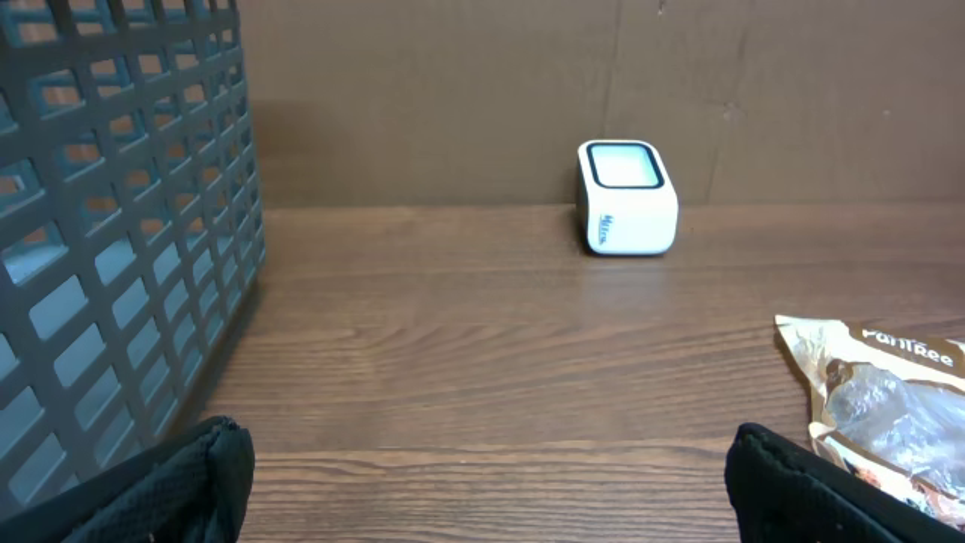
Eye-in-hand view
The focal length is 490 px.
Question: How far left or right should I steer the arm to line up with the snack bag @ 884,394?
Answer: 232mm right

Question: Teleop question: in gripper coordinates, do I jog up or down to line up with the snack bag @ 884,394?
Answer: down

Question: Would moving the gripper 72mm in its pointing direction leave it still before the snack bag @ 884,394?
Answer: yep

